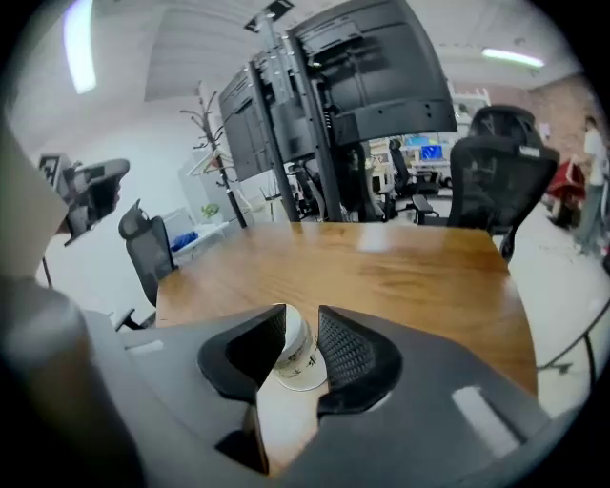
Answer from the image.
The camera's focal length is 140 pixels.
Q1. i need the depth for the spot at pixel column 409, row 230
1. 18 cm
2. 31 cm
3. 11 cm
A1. 2

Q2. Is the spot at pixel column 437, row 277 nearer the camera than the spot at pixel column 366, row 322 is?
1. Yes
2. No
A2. 2

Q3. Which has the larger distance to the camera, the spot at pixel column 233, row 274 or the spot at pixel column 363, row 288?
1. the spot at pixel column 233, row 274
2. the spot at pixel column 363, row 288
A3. 1

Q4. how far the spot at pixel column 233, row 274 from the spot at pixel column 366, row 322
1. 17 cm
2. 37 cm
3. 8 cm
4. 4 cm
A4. 2

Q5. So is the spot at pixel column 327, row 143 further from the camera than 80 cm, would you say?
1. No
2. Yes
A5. 1

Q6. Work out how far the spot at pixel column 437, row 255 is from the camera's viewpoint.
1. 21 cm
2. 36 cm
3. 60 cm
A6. 1

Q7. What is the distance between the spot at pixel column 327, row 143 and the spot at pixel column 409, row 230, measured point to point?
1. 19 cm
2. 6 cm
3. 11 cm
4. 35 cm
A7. 4

